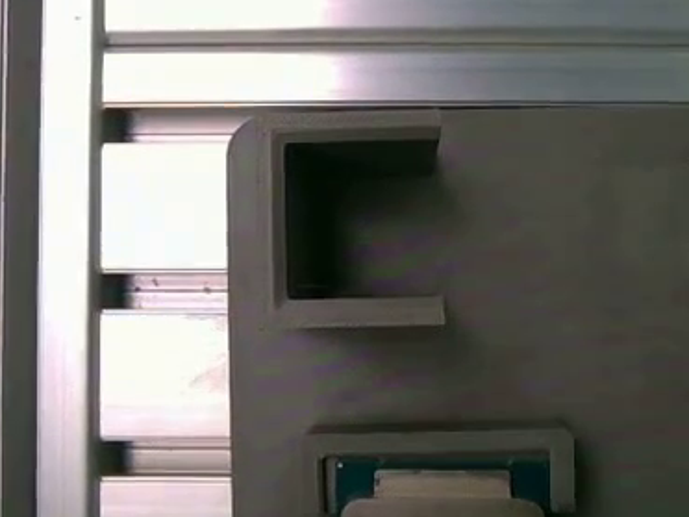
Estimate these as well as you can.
Estimate the true distance between the tray seen at (x=625, y=375) and point (x=115, y=163). In mm, please. Roughly is fine. 130
Determine the distance from point (x=484, y=467) to point (x=93, y=467). In mm, please. Roughly is fine. 93
Guess how far the tray seen at (x=625, y=375) is from the lens. In mm, please. Roughly is fine. 162
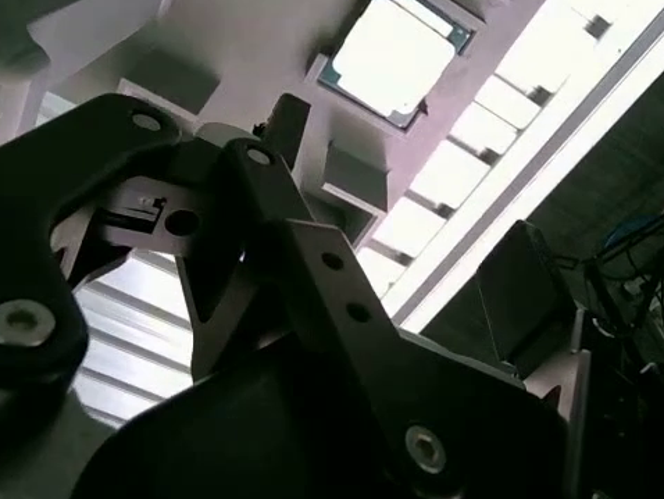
Estimate the true distance between point (x=95, y=11) and the cpu seen at (x=392, y=54). In mm, please. Roughly is fine. 118
Determine the distance from point (x=546, y=391) to point (x=54, y=178). In mm, please. Roughly is fine. 97
Guess how far the cpu seen at (x=392, y=54) is from the lens. In mm, please. Roughly is fine. 232
